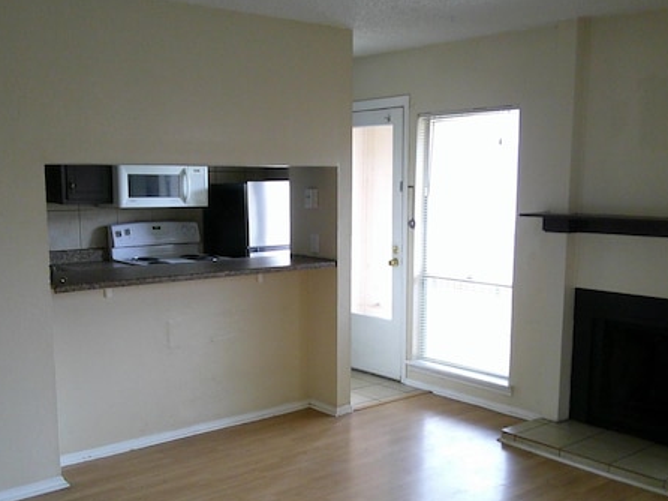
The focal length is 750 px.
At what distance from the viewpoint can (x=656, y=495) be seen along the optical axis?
369cm

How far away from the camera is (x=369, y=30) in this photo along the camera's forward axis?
475 centimetres

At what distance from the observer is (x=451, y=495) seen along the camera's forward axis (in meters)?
3.68

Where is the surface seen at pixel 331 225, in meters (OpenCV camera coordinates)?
(-0.01, -0.16, 4.84)

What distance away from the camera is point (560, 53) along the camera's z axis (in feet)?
14.9

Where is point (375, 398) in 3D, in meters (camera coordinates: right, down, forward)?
(0.29, 1.05, 5.32)

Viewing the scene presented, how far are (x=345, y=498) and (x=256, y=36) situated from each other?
2538 mm

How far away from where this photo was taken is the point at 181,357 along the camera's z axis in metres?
4.47

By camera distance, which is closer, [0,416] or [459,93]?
[0,416]

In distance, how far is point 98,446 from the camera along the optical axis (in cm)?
415

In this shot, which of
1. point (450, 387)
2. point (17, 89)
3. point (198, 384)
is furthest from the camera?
point (450, 387)

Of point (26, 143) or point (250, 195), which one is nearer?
point (26, 143)

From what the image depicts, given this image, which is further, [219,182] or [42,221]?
[219,182]

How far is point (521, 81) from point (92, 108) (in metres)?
2.61

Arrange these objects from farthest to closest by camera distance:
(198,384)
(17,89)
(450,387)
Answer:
(450,387) > (198,384) > (17,89)

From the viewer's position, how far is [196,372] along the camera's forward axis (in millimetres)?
4543

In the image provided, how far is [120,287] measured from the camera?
4014 mm

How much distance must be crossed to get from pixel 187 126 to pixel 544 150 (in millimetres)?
2157

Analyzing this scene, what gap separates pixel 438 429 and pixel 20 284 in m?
2.60

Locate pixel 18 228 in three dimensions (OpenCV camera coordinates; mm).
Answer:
(-1469, -100, 3518)

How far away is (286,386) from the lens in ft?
16.4

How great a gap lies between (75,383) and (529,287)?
9.17 ft

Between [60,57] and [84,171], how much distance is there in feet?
3.27
